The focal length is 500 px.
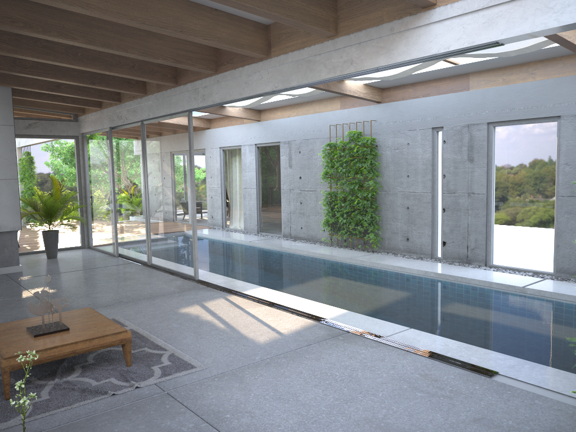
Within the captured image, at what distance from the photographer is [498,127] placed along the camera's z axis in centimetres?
838

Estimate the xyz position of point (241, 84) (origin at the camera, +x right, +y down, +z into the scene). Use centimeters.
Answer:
(-62, -173, 655)

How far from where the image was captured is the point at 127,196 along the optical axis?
10.2 m

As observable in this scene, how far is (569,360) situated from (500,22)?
3117 millimetres

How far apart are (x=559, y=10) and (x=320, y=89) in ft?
19.6

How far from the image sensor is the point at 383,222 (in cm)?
1035

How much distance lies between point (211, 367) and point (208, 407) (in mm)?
786

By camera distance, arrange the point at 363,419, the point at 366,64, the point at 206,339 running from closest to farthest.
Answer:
the point at 363,419
the point at 366,64
the point at 206,339

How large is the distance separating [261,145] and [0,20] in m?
8.55

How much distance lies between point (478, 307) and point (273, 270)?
12.6 ft

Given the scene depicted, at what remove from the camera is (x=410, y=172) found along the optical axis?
9.75m

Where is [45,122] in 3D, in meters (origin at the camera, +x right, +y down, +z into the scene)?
(-5.49, -2.12, 11.29)

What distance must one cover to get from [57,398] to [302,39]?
13.9ft

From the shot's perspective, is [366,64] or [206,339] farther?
[206,339]

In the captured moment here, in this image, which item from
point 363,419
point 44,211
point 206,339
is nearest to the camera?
point 363,419

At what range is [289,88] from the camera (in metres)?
5.90

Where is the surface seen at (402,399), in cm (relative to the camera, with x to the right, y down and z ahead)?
(88, 141, 382)

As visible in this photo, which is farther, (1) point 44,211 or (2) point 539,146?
(1) point 44,211

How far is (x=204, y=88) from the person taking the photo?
286 inches

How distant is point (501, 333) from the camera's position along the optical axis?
5462 mm

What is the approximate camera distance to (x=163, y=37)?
640 centimetres

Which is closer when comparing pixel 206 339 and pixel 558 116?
pixel 206 339

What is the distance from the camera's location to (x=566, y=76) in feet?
24.4
